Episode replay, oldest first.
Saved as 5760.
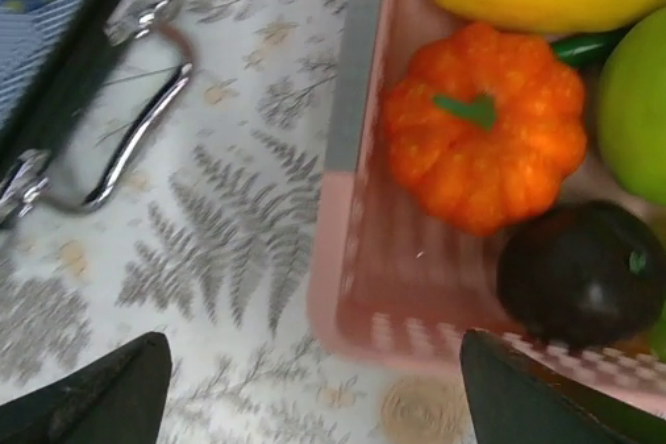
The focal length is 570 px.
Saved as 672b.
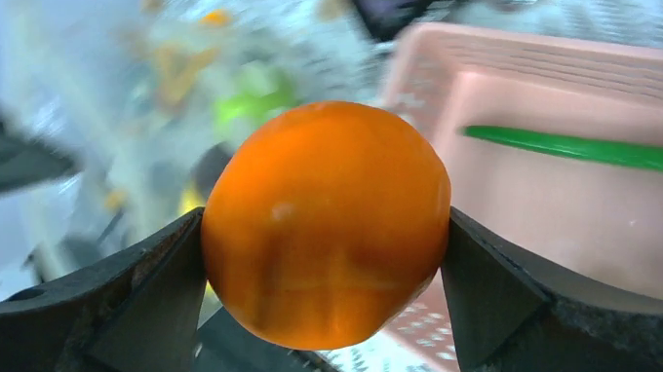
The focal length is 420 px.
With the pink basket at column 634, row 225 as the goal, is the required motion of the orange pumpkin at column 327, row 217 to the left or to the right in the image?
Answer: right
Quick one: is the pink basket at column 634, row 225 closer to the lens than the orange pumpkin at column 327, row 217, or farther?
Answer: farther
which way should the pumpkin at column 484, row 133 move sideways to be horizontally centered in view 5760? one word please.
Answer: left
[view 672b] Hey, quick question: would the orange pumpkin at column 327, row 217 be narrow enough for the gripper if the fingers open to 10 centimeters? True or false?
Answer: true
